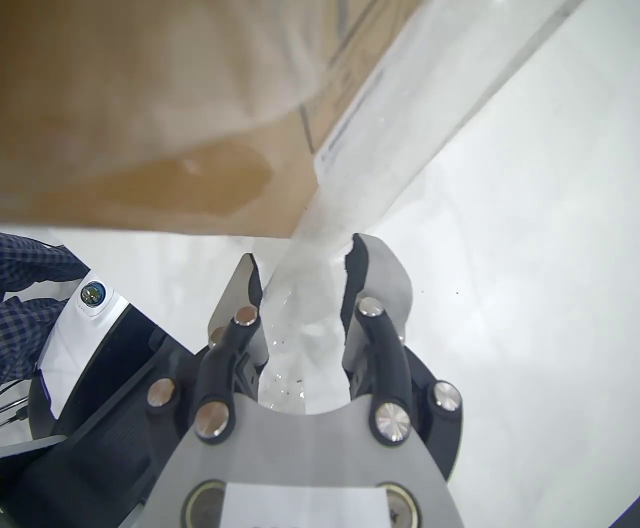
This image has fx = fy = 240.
(1) From where the camera sits, does the point at (469, 33) lie nearer than the point at (230, 314)? (yes/no)
Solution: No.
(2) Less than 100 mm between the lens and the point at (557, 268)? (yes/no)
Solution: No.
(3) Depth reading at the point at (433, 233) in mm?
Solution: Approximately 153 mm.
(4) I want to know how far the point at (447, 133) is from the point at (557, 268). Report lengths in mm.
Solution: Approximately 114 mm.
